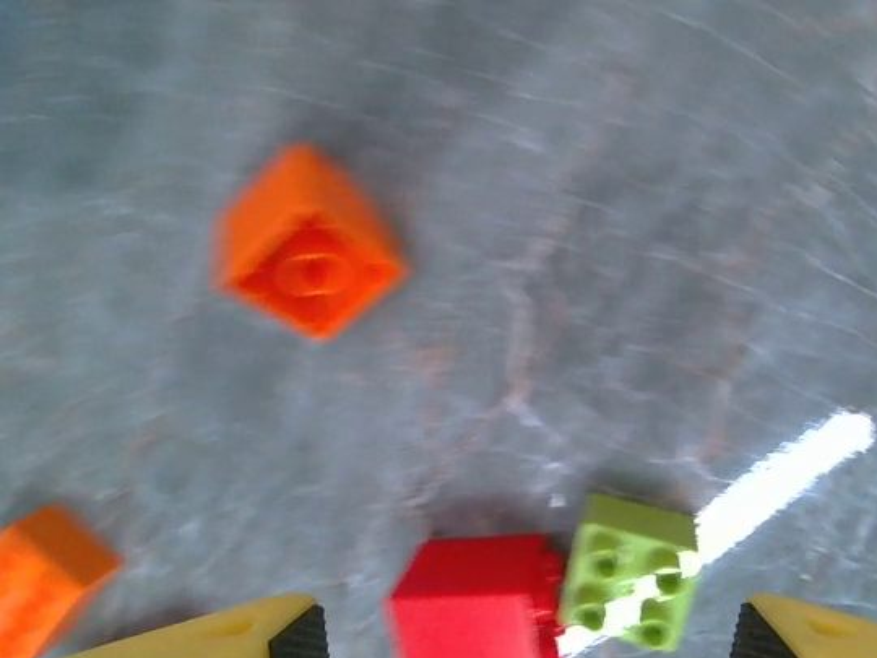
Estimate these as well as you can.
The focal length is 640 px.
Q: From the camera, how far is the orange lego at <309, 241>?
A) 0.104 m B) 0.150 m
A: B
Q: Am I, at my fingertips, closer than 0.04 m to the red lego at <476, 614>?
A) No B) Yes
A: A
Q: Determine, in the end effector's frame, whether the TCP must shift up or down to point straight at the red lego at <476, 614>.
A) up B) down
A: B
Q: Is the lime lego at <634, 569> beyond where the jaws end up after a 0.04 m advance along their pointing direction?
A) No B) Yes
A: B
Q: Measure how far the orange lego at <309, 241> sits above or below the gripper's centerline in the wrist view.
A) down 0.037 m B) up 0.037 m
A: B
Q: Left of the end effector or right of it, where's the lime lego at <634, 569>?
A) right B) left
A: A
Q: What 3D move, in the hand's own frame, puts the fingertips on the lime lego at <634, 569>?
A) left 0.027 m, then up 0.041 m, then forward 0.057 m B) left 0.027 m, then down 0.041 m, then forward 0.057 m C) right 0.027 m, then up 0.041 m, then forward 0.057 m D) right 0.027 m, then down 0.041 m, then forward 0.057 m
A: D
